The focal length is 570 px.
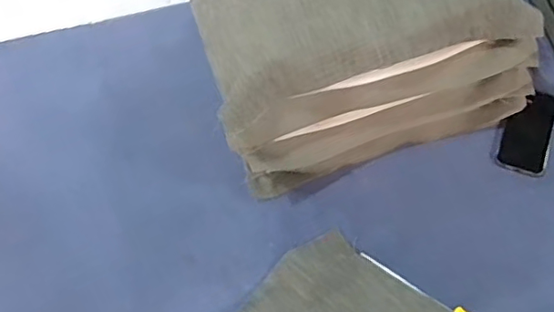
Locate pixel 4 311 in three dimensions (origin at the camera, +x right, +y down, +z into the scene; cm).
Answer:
(-41.2, 24.0, 92.0)

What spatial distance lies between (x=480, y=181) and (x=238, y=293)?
0.430 meters

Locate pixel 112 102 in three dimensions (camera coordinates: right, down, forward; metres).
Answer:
(-0.297, -0.096, 1.104)

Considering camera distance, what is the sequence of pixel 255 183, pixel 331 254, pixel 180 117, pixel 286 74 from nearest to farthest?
1. pixel 286 74
2. pixel 331 254
3. pixel 255 183
4. pixel 180 117

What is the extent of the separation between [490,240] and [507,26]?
33.7 cm

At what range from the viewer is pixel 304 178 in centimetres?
95.9

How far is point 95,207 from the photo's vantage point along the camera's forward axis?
1.010 metres

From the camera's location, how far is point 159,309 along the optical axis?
0.888m

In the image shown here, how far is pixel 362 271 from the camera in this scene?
2.628 feet

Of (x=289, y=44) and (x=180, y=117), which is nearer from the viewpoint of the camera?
(x=289, y=44)

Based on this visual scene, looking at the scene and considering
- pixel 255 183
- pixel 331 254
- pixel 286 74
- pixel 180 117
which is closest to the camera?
pixel 286 74

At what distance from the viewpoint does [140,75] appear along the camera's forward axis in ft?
3.635

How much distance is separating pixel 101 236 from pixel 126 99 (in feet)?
0.876

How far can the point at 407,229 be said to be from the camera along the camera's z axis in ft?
3.054

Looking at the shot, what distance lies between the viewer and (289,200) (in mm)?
953

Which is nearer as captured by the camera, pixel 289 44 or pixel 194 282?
pixel 289 44

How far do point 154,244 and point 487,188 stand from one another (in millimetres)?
551

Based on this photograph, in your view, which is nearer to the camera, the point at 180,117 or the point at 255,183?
the point at 255,183

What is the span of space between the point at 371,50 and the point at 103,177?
1.759 ft

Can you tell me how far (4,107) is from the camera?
1124 mm

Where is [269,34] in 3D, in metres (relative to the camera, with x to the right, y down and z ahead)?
(-0.007, -0.163, 0.789)

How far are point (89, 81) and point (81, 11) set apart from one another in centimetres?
46.0

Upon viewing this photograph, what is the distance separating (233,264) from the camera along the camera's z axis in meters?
0.903
